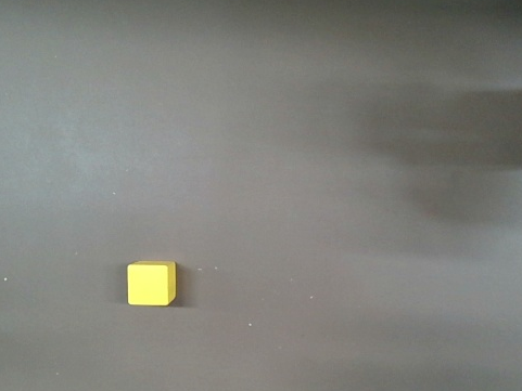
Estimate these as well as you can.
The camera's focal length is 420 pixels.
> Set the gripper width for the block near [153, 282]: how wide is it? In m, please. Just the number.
0.062
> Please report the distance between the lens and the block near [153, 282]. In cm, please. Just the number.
50.9
